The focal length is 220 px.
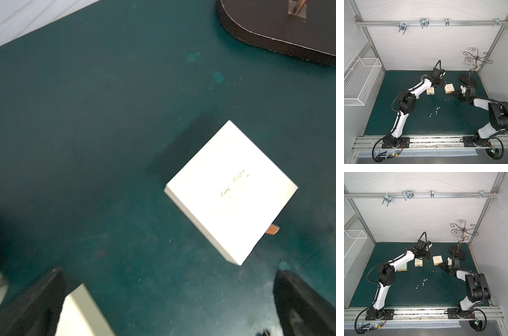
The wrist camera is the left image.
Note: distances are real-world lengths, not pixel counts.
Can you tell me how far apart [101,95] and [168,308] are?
8.64 inches

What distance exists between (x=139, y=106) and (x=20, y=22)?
17.7cm

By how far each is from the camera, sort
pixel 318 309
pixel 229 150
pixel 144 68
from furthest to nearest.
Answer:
pixel 144 68
pixel 229 150
pixel 318 309

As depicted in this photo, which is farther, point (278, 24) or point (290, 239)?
point (278, 24)

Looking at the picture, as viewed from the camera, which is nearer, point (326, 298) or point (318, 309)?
point (318, 309)

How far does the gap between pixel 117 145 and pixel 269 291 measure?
0.207 m

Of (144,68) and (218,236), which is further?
(144,68)

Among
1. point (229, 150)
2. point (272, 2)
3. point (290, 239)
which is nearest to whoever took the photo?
point (229, 150)

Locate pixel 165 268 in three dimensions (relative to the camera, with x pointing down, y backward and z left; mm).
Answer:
(90, -212, 2)

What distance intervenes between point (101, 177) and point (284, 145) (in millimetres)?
210

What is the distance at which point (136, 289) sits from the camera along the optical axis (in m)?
0.206

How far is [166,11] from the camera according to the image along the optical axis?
0.944 feet

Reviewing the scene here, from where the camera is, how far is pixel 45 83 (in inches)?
9.80

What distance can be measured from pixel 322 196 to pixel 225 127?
0.454 ft

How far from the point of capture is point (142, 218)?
0.221 meters

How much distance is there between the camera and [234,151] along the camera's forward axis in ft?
0.678

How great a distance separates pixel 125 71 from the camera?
0.854 ft

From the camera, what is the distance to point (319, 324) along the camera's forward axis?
70 millimetres

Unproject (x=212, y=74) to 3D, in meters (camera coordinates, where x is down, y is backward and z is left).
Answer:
(-0.111, -0.269, -0.056)

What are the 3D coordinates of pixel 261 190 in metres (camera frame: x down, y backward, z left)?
(0.019, -0.200, -0.087)

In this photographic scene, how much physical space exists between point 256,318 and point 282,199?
109mm

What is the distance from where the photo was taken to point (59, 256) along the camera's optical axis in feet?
0.681

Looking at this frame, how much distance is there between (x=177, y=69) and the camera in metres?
0.267
